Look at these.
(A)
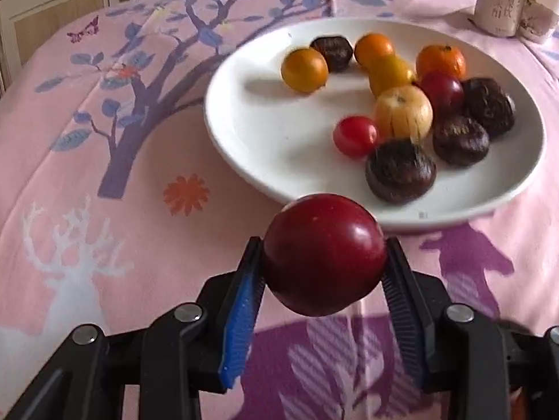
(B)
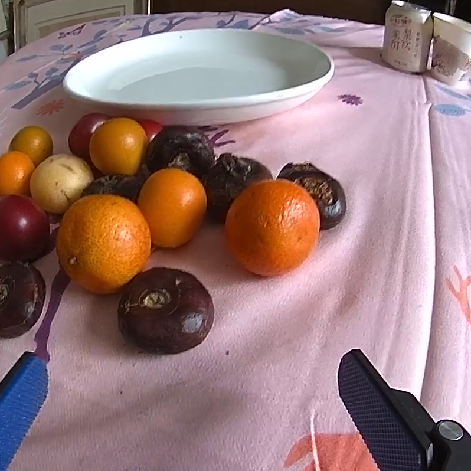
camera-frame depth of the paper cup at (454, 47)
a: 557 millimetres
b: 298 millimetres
b
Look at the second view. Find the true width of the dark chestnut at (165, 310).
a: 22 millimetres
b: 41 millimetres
b
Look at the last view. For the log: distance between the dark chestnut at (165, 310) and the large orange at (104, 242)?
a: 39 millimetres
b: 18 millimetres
a
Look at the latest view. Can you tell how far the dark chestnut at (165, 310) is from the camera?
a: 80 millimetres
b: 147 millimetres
b
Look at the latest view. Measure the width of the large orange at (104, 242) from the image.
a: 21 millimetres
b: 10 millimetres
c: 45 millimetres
c
